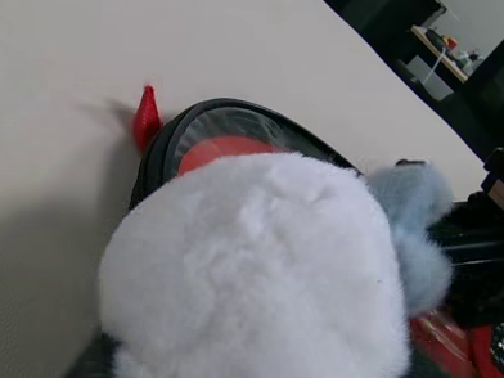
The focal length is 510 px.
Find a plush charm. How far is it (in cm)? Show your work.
Pixel: (253, 300)
Endpoints: (115, 359), (408, 359)
Size in pixels = 408 - 115 = 293 px
True size: about 4.1 cm
Depth = focal length * true size / size in pixels = 510 * 4.1 / 293 = 7.1 cm
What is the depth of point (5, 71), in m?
0.17
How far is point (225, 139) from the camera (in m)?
0.19
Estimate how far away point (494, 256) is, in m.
0.15
